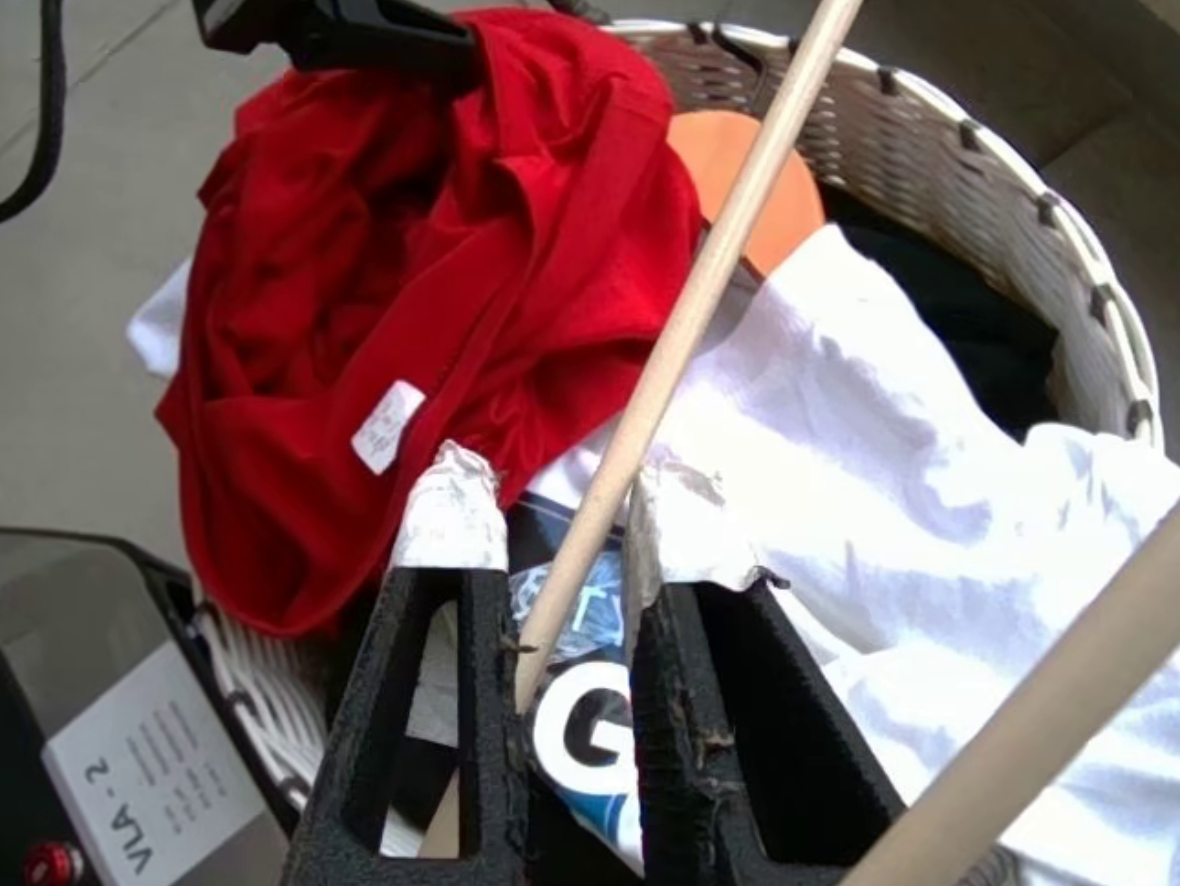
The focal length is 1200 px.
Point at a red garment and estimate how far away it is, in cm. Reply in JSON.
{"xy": [447, 240], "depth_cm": 39.6}
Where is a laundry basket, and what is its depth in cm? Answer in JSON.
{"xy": [902, 149], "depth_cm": 44.3}
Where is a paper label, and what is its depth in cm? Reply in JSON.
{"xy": [154, 786], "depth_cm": 57.0}
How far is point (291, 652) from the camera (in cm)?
50.7
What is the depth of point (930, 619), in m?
0.361
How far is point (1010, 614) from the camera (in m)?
0.350
